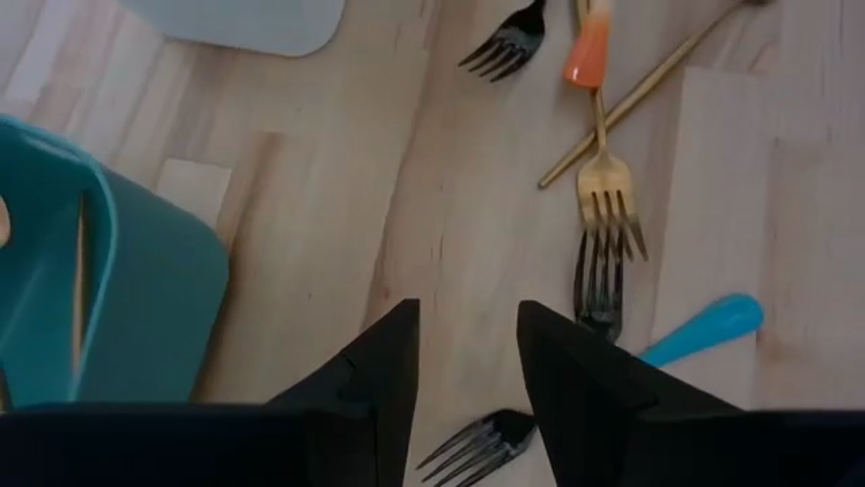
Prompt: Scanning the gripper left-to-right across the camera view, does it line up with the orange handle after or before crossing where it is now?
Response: After

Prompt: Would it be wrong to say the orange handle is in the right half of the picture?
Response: No

